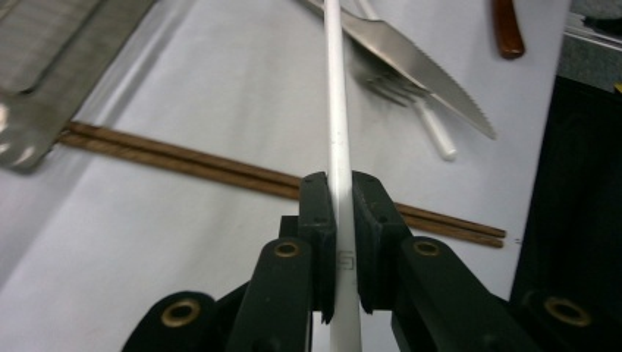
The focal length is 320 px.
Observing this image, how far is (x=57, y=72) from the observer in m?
0.16

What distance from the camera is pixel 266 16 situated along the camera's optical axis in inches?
8.36

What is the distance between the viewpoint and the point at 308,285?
0.06 metres

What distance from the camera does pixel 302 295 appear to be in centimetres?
5.7

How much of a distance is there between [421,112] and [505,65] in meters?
0.07

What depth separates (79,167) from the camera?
179 millimetres

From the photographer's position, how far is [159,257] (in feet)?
0.54

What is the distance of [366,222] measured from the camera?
0.271 ft

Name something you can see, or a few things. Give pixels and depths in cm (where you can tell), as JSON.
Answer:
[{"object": "white chopstick", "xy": [339, 110]}, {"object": "knife", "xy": [418, 66], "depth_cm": 18.1}]

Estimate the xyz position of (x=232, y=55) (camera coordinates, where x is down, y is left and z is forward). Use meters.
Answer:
(-0.078, 0.050, 0.203)

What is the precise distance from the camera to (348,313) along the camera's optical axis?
0.08 meters

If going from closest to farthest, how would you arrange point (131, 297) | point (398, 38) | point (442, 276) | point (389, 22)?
point (442, 276) < point (131, 297) < point (398, 38) < point (389, 22)

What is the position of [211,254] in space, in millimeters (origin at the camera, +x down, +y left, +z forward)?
(41, 52, 167)

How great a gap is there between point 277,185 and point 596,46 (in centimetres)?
129.0

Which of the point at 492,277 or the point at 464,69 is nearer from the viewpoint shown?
the point at 492,277

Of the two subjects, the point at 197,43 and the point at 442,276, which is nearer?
the point at 442,276

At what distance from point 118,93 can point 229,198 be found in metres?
0.10

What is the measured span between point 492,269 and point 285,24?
0.635 ft
